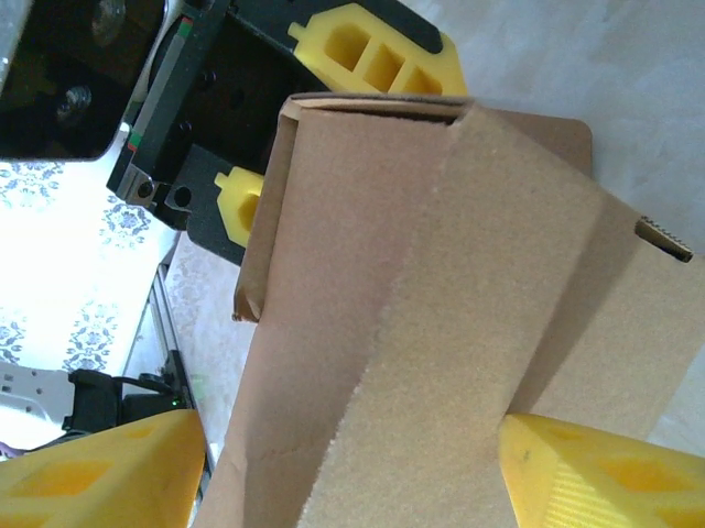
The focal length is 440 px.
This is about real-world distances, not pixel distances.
Measure the straight-line distance from the spot at (503, 438) to the spot at (403, 29). No need to be exact. Answer in a sentence.
A string stretched from the spot at (503, 438) to the spot at (403, 29) would measure 11 cm.
Report the point-to-point distance between the spot at (533, 496) and the spot at (475, 90). No need to be exact. Answer in a sentence.
The segment joining the spot at (533, 496) and the spot at (475, 90) has a length of 23 cm.
Would you say the spot at (312, 296) lies more than 6 cm from where the camera is? Yes or no?
Yes.
Is the spot at (475, 90) or is the spot at (503, 438) the farther one from the camera? Answer in a sentence.
Given the spot at (475, 90) and the spot at (503, 438), the farther one from the lens is the spot at (475, 90).
From the camera's point of view, is the spot at (403, 29) or the spot at (533, 496) farther away? Answer in a sentence.
Of the two, the spot at (533, 496) and the spot at (403, 29), the farther is the spot at (403, 29).
Work out how far the spot at (39, 481) is from the camera's viewpoint. No need to be exact. Answer in a sentence.
From the viewpoint of this photo, the spot at (39, 481) is 7 cm away.
If I'm looking through this camera, how far away is the spot at (535, 241)? No need to be exact. Answer in a sentence.
The camera is separated from the spot at (535, 241) by 7 cm.
